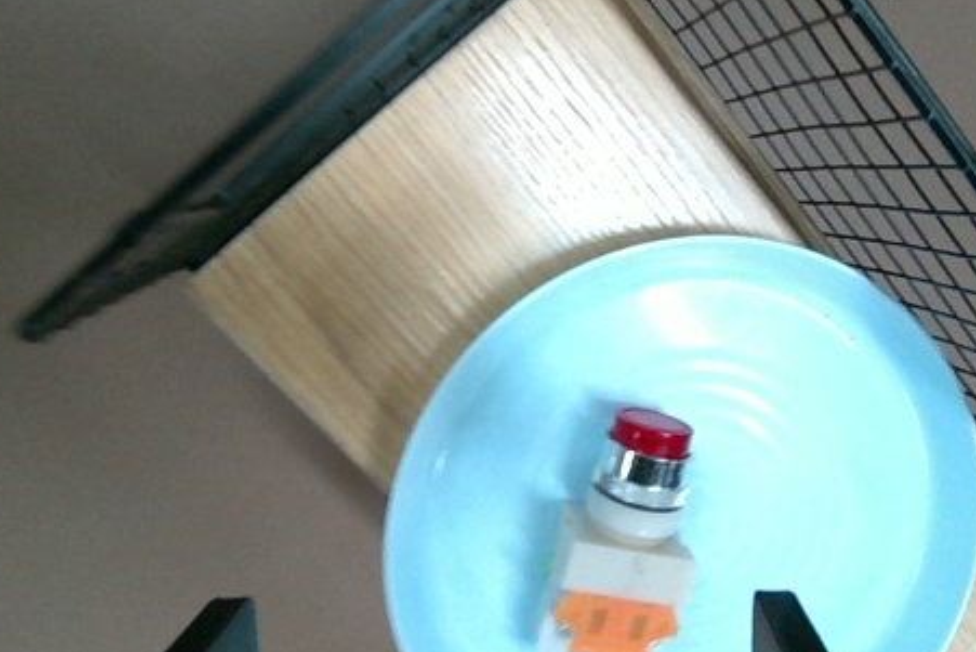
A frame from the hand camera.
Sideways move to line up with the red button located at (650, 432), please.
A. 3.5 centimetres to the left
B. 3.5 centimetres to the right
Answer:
B
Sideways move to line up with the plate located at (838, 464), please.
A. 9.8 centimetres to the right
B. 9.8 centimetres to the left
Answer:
A
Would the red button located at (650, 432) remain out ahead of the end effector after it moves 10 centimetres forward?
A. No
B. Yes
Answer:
A
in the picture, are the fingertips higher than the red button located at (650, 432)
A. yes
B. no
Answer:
B
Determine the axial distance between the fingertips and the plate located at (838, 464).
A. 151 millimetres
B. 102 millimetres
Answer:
B
